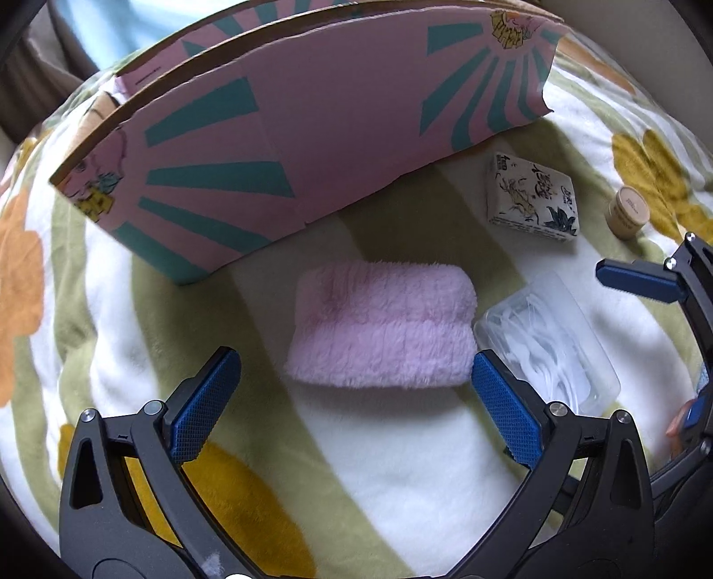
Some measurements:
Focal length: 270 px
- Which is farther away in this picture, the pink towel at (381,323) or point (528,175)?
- point (528,175)
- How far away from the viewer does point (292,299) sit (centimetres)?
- 13.7 cm
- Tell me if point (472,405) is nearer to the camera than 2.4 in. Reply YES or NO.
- NO
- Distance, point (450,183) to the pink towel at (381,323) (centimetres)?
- 10.5 cm
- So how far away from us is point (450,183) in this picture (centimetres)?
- 15.6 cm
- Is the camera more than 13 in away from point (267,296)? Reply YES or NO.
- NO
